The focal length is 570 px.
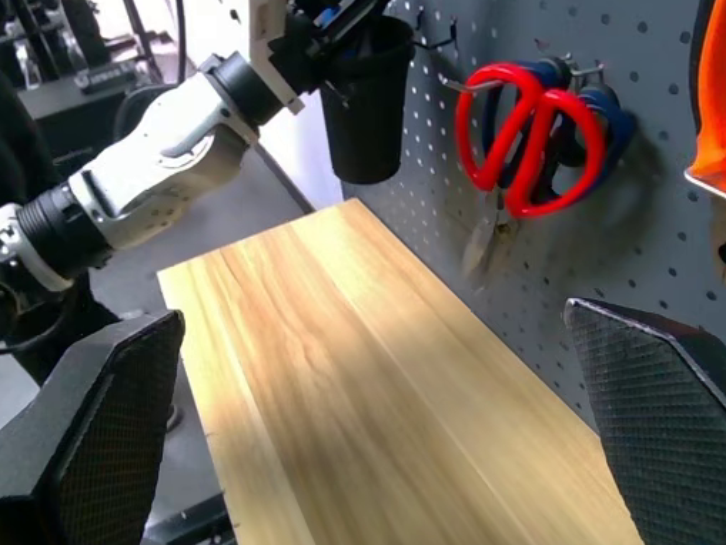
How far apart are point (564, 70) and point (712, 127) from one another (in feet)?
0.341

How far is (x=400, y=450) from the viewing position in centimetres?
47.0

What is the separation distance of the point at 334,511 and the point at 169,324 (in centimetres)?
38.5

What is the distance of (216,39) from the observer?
1.097 ft

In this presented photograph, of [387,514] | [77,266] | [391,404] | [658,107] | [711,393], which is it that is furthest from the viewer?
[391,404]

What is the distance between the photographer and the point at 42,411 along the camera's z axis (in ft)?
0.209

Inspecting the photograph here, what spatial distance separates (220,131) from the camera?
13.09 inches

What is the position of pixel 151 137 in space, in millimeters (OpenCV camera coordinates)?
(-128, -82, 334)

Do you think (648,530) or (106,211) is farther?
(106,211)

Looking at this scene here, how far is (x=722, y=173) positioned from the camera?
9.09 inches

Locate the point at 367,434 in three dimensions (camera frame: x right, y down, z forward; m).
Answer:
(0.003, 0.141, 0.487)

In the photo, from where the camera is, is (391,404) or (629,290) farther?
(391,404)

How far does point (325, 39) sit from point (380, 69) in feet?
0.161

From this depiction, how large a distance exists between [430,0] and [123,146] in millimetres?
250

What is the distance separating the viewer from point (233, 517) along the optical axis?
447 millimetres

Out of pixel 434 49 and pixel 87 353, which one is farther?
pixel 434 49

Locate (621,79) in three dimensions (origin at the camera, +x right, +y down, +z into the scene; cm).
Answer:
(13.2, -9.9, 29.9)

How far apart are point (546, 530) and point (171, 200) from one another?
34.1 centimetres

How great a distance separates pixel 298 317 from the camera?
2.043 feet

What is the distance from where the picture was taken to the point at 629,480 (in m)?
0.087

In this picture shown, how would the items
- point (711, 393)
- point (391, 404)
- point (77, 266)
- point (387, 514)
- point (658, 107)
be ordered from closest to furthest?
1. point (711, 393)
2. point (658, 107)
3. point (77, 266)
4. point (387, 514)
5. point (391, 404)

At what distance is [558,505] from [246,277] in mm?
436

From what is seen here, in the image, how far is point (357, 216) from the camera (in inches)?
30.26
